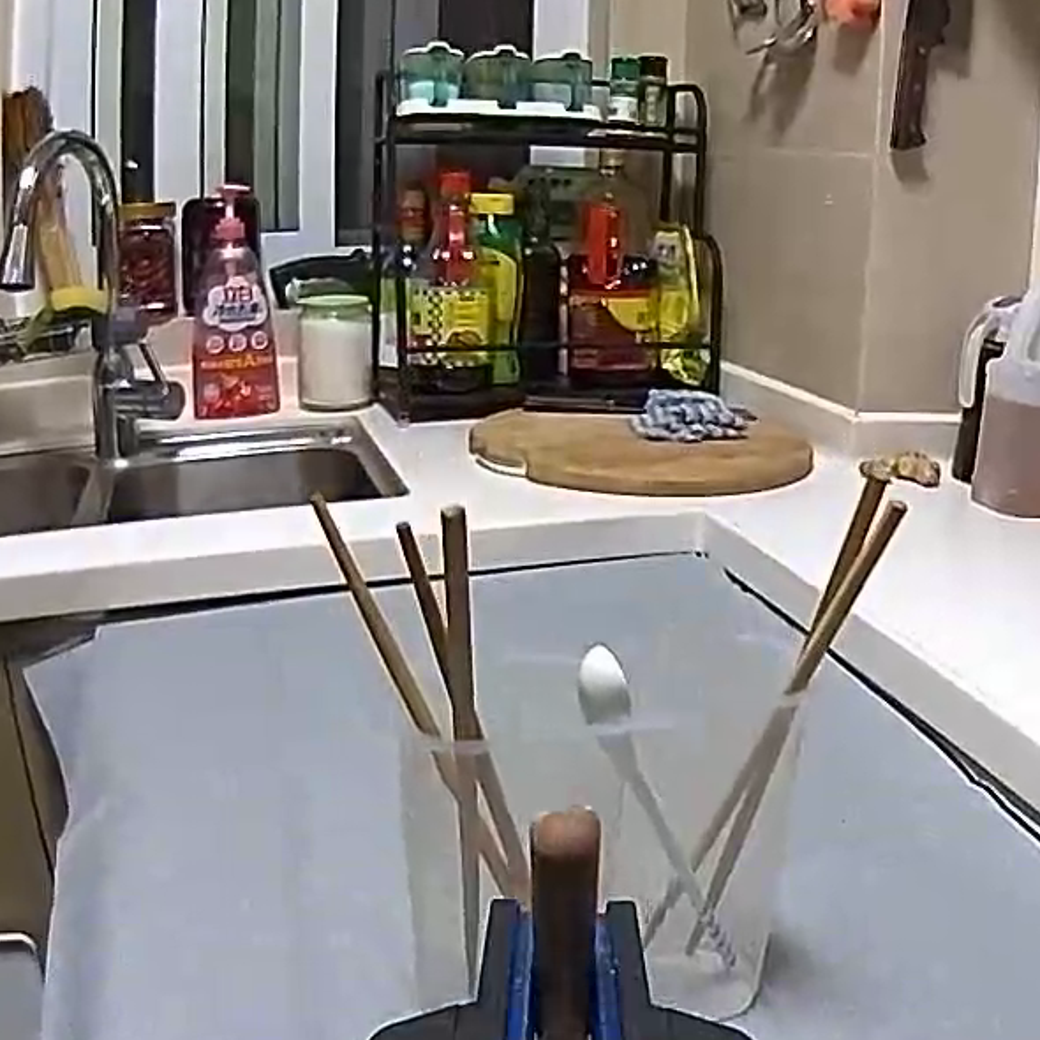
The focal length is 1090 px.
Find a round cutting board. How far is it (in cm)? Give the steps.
Location: (646, 448)
Edge pixels: (471, 451), (813, 461)
Size in the image = √((813 - 471)² + (461 - 451)²) = 342 px
True size ≈ 33.6 cm
Depth = focal length · true size / size in the image = 1090 · 33.6 / 342 = 107.1 cm
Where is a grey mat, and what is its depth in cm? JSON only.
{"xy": [249, 891], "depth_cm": 50.2}
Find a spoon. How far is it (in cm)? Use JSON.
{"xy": [605, 686], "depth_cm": 35.2}
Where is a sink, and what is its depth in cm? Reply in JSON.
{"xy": [2, 492], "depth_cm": 109.1}
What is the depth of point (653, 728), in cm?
36.3
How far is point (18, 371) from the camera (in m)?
1.196
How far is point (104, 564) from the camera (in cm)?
77.8
